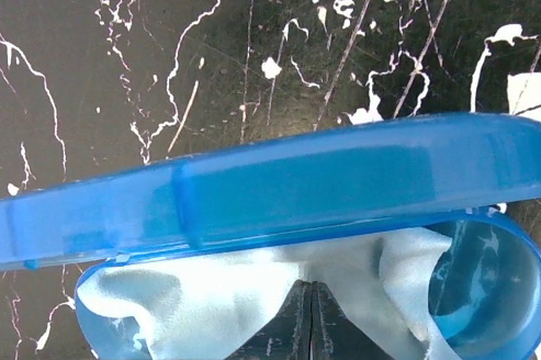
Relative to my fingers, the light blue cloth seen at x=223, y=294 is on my left.
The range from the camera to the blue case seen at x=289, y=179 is 69 mm.
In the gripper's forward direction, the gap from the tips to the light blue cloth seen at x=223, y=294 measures 7 mm.
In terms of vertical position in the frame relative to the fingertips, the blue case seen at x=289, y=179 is further up.
